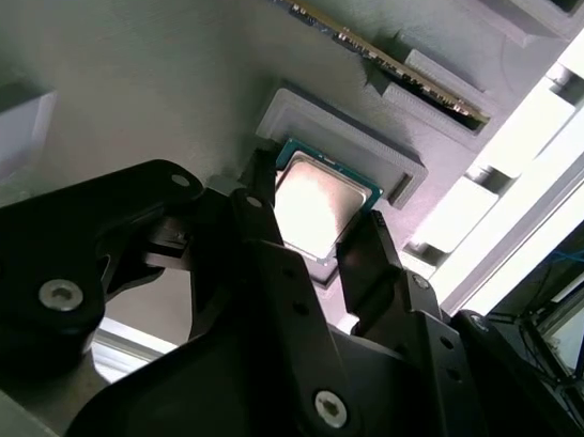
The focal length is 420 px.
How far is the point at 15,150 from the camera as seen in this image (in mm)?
142

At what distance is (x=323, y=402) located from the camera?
2.50 inches

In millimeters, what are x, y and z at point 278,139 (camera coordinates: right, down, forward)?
(-4, -26, 142)

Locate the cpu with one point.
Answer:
(318,202)

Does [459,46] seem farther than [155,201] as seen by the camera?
Yes

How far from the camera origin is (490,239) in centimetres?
18.0

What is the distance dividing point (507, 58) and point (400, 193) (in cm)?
5.4

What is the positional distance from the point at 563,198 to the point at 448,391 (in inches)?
5.03

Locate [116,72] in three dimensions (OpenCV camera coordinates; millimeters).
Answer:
(-59, -49, 142)

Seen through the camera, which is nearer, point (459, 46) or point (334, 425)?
point (334, 425)

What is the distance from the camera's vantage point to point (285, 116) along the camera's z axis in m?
0.137

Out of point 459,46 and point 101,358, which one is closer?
point 459,46

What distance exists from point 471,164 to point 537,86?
0.034 metres

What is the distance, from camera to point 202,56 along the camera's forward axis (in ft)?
0.456

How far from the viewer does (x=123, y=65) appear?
0.141m

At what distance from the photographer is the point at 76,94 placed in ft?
0.478

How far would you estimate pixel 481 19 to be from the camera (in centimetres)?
13.2

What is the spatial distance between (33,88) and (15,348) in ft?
0.386
